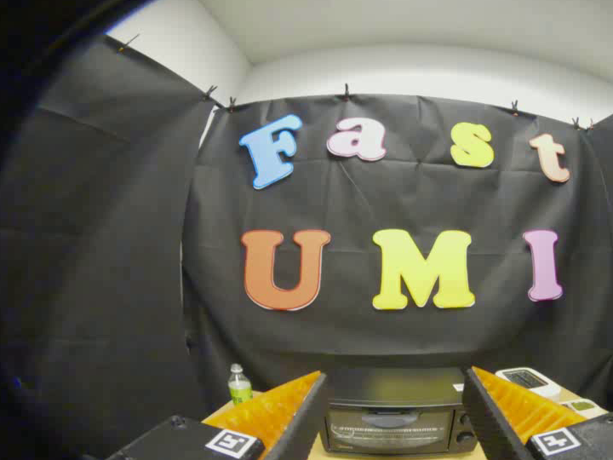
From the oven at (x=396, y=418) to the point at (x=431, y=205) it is 0.822 m.
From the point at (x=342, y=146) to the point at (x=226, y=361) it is 1.046 m.
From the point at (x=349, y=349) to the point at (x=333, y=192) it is 0.633 m.
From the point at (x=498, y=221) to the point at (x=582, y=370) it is 0.815 m.
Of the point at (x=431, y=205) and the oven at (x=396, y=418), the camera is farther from the point at (x=431, y=205).
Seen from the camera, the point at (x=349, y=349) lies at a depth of 0.802 m.
